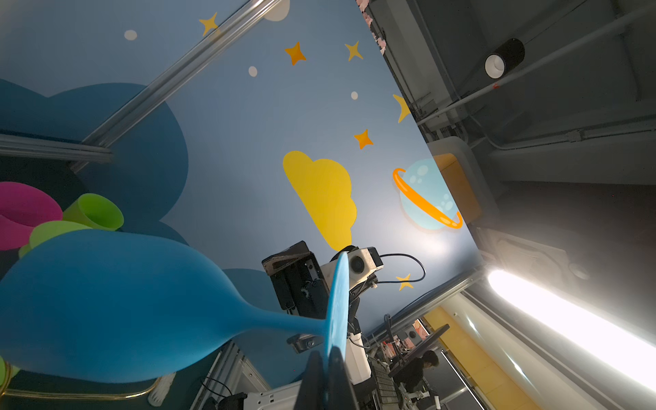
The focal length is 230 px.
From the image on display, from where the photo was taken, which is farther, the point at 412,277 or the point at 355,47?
the point at 412,277

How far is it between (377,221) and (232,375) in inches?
26.84

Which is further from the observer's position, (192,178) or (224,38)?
(192,178)

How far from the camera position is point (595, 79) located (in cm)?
177.9

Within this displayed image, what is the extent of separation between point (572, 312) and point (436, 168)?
47.4 cm

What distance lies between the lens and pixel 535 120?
93.53 inches

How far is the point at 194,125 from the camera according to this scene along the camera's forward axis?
69.8cm

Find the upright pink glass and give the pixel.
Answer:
(21, 206)

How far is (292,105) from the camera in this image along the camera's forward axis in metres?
0.700

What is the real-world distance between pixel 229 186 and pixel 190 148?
0.507 feet

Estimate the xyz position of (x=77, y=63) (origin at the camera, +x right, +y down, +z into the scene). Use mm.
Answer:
(-498, -316, 471)

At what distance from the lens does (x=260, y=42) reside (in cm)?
65.9

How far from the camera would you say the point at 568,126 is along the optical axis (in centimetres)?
210.4

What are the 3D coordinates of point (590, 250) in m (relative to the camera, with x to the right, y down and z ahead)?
(2.178, 0.159, 1.876)

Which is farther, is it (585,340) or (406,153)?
(406,153)

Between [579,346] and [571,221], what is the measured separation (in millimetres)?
2458

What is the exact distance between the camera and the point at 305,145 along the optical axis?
72.6 cm

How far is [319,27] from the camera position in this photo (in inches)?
25.97
